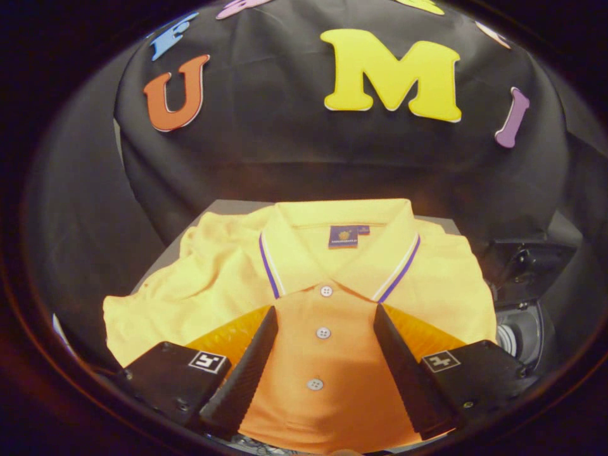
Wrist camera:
**Question:** Please determine how far apart the point at (x=182, y=133) and the point at (x=418, y=139) are. [centimetres]
**Answer:** Approximately 72.0cm.

**Question:** Figure out whether the point at (x=433, y=200) or the point at (x=418, y=139) is nearer the camera.
**Answer:** The point at (x=418, y=139).

**Question:** Tell me the distance from the viewpoint to the point at (x=454, y=121). [centimetres]
**Answer:** Approximately 36.4cm.

**Question:** Please tell me the depth of the point at (x=182, y=133) as seen from the camera. [centimetres]
**Answer:** Approximately 50.5cm.

**Question:** How much is the distance from the point at (x=315, y=144) to the point at (x=433, y=200) (centimetres)?
**Answer:** Approximately 44.2cm.

**Question:** The point at (x=315, y=144) and the point at (x=295, y=191): which of them is farther from the lens?
**Answer:** The point at (x=295, y=191).

**Question:** what depth is the point at (x=279, y=185) at
[centimetres]
**Answer:** Approximately 62.1cm.

